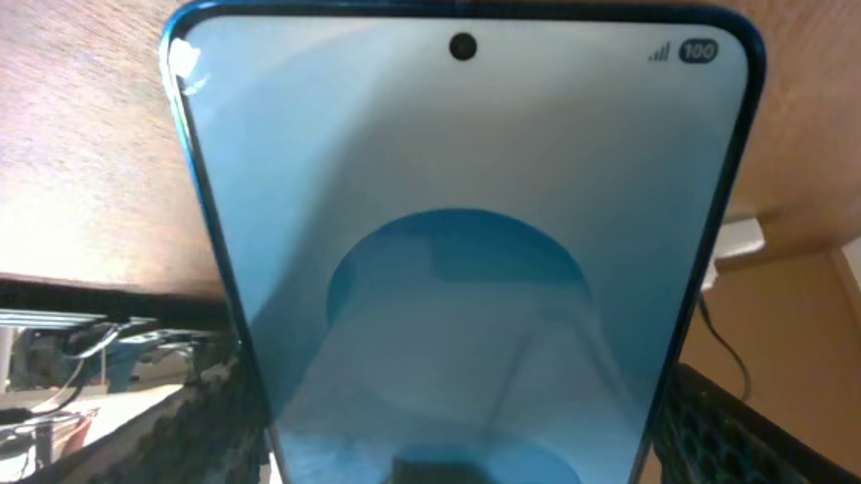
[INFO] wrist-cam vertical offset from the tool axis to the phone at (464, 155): up 5 cm
